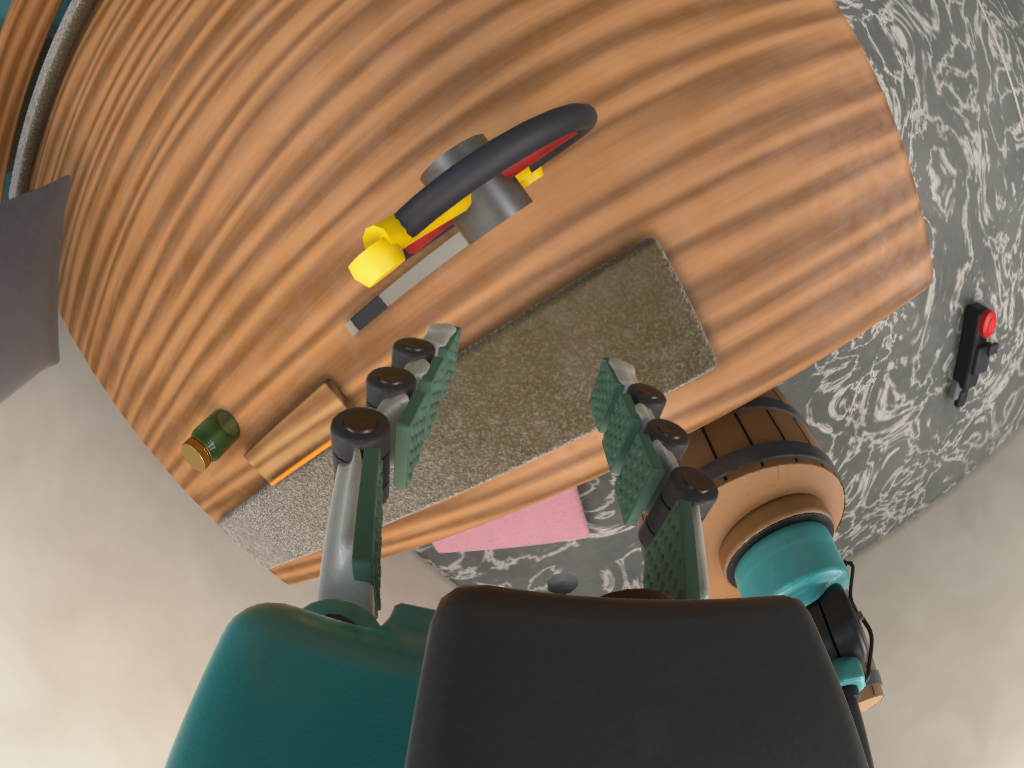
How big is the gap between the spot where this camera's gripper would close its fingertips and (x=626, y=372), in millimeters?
38

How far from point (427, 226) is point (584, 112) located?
0.10 meters

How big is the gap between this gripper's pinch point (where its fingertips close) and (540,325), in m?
0.28

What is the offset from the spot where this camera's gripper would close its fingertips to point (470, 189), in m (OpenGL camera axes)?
(-0.024, 0.087, -0.014)

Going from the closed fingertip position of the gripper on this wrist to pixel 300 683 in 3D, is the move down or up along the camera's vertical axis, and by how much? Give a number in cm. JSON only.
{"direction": "down", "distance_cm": 2.9}

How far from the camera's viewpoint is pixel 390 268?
170 mm

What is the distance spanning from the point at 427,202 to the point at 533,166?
0.17 meters

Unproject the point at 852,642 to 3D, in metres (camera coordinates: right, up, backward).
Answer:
(0.398, -0.302, -0.279)

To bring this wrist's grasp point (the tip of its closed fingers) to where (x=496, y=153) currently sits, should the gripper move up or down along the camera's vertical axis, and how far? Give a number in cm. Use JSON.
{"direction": "up", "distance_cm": 10.1}

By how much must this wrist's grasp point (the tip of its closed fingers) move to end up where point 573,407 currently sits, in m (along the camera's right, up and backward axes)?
(0.065, -0.026, -0.311)

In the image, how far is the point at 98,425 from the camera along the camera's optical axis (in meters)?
0.78

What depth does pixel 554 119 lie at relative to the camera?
0.529 feet

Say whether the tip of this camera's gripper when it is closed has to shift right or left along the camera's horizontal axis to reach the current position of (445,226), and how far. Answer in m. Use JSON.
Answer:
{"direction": "left", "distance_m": 0.053}

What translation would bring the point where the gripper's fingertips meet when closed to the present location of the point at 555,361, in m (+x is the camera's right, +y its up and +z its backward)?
(0.041, 0.025, -0.285)

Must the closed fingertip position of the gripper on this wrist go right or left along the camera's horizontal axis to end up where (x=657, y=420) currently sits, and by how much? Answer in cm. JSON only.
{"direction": "right", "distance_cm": 4.0}

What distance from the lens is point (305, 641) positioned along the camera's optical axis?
0.03 metres

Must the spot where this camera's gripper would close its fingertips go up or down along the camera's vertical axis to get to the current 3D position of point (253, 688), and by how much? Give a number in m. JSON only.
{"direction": "down", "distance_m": 0.029}

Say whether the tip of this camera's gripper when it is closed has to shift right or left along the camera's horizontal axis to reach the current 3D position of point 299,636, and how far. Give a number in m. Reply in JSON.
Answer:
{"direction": "left", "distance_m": 0.029}

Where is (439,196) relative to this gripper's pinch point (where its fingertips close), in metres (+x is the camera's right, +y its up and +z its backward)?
(-0.038, 0.084, -0.013)

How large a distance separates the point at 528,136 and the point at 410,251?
0.509 feet
